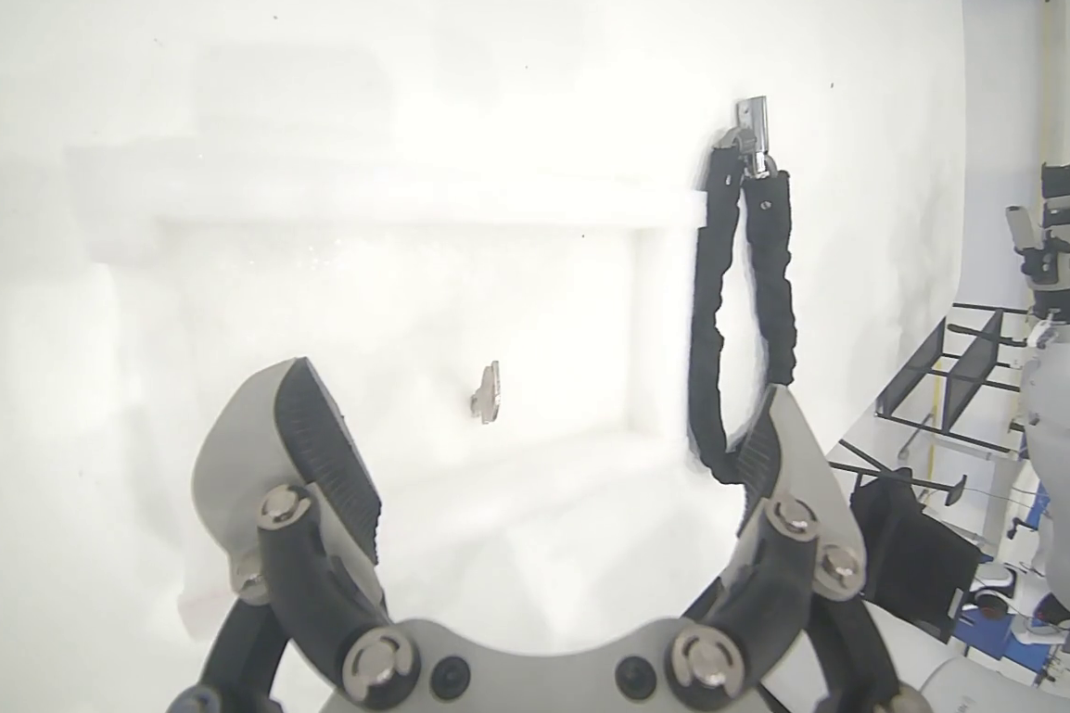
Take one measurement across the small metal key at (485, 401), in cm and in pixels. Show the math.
True size ≈ 2.8 cm
Opposite edges: (485, 367), (485, 424)
Size in pixels = 424 − 367 = 57 px
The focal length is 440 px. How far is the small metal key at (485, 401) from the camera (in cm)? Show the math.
Distance from the camera = focal length × true size / size in pixels = 440 × 2.8 / 57 = 21.6 cm
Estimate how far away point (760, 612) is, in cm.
6.8
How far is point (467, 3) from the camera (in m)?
0.194
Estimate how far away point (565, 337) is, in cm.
24.0
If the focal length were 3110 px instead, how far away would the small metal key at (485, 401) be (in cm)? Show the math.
Distance from the camera = focal length × true size / size in pixels = 3110 × 2.8 / 57 = 152.8 cm
